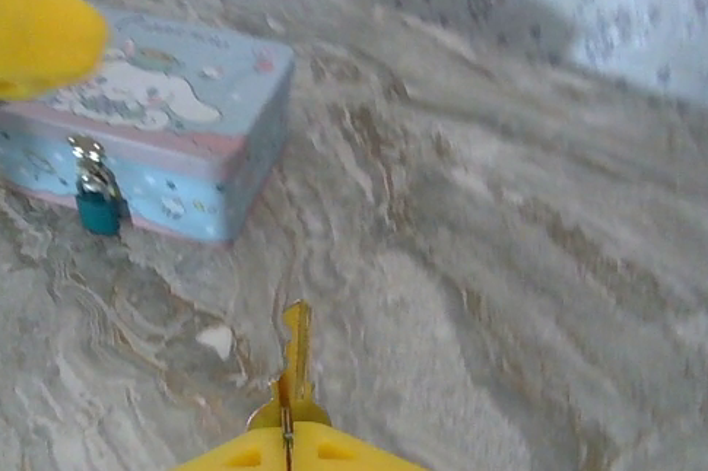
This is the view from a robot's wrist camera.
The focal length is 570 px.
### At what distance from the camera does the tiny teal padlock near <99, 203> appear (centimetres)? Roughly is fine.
34 centimetres.

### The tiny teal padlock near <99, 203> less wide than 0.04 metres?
Yes.

